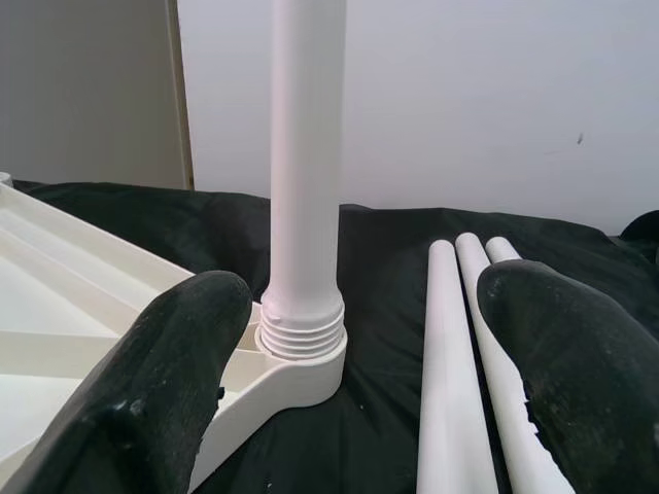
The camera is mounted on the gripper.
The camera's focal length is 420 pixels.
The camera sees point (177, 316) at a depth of 0.07 metres.
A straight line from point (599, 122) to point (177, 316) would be 0.51 metres long.
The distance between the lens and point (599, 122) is 0.44 metres.
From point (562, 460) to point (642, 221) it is 0.50 metres.
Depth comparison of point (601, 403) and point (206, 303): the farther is point (206, 303).
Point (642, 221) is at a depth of 0.46 metres.
